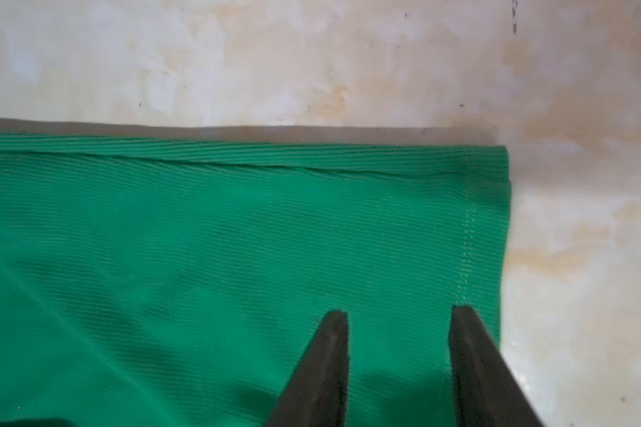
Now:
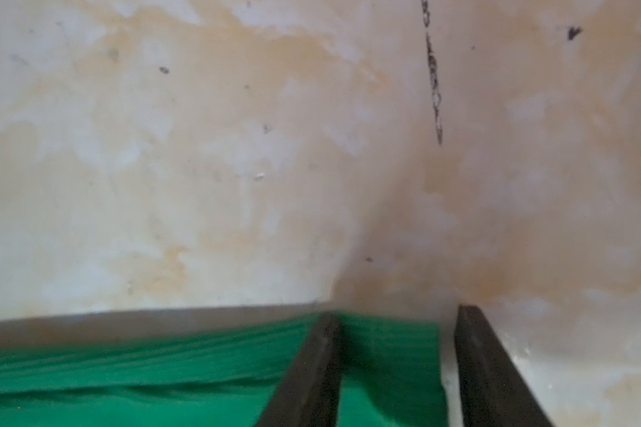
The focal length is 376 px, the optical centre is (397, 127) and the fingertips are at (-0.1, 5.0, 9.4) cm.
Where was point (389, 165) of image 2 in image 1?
[480, 45]
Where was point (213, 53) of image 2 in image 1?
out of view
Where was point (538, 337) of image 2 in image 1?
[569, 168]
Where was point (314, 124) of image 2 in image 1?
[436, 15]
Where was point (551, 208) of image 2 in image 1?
[583, 81]
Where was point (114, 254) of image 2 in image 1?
[301, 88]
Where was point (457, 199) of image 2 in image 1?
[522, 70]
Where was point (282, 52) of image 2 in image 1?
out of view
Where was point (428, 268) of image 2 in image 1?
[500, 114]
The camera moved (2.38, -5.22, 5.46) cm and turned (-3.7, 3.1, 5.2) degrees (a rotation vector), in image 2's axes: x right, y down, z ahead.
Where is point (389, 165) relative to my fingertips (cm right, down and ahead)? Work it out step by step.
In image 1: (480, 45)
Lens distortion: small
With the camera's turn undone = (480, 45) rotated by (3.7, -3.1, -5.2) degrees = (451, 14)
Disparity in y = 14 - 165 = -151 px
Pixels from centre = 14 - 127 = -113 px
Depth = (focal length * move down - pixels from centre * move ahead) / disparity = (376 * (-5.22) - (-113) * 5.46) / (-151) = (-1962.72 - (-616.98)) / (-151) = -1345.74 / (-151) = 8.9 cm
Right of the camera = (x - centre x) * depth / focal length = (389 - 397) * 8.9 / 376 = -0.2 cm
Down from the camera = (y - centre y) * depth / focal length = (165 - 127) * 8.9 / 376 = 0.9 cm
From the fingertips = (right, down, depth) - fingertips = (-0.2, 0.9, 8.9) - (-0.1, 5.0, 9.4) = (-0.1, -4.1, -0.5) cm
If I closed now, would that point be between the fingertips? no
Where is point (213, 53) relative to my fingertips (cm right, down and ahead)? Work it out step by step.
In image 1: out of view, so can't triangulate
Depth by eye: about 9.2 cm
Right of the camera = (x - centre x) * depth / focal length = (213 - 397) * 9.2 / 376 = -4.5 cm
Down from the camera = (y - centre y) * depth / focal length = (53 - 127) * 9.2 / 376 = -1.8 cm
From the fingertips = (right, down, depth) - fingertips = (-4.5, -1.8, 9.2) - (-0.1, 5.0, 9.4) = (-4.4, -6.8, -0.2) cm
If I closed now, would that point be between the fingertips? no
